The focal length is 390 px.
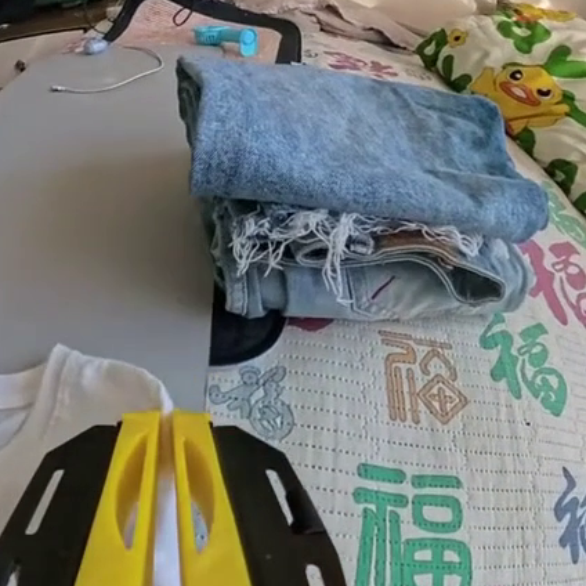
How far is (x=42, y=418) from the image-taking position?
215mm

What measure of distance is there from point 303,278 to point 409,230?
83mm

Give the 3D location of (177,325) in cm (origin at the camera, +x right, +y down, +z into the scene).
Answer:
(-9.3, 2.4, 30.8)

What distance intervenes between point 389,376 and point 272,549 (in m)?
0.276

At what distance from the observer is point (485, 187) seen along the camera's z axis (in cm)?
30.0

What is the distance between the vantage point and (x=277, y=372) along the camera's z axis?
30.6cm

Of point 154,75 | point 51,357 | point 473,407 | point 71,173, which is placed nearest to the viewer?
point 51,357

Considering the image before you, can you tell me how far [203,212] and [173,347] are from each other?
0.161m

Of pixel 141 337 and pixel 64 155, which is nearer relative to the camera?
pixel 141 337

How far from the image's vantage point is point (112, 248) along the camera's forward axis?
14.06 inches

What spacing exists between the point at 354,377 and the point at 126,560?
27.6cm

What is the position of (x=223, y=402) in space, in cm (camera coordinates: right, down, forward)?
(-5.1, 8.0, 27.8)

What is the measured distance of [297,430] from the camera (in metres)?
0.274

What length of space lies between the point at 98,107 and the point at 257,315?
1.764 ft

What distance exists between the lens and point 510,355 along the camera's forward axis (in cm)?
37.7

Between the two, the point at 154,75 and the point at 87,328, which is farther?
the point at 154,75

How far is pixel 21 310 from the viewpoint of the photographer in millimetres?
285

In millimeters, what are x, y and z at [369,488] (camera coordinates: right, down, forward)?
(61, 132, 256)

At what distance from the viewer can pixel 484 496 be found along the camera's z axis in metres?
0.274

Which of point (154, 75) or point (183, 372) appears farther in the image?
point (154, 75)

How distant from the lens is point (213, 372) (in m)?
0.293

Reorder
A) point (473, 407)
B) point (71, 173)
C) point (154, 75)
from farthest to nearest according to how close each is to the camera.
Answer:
point (154, 75) > point (71, 173) > point (473, 407)

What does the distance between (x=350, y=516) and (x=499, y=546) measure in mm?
135
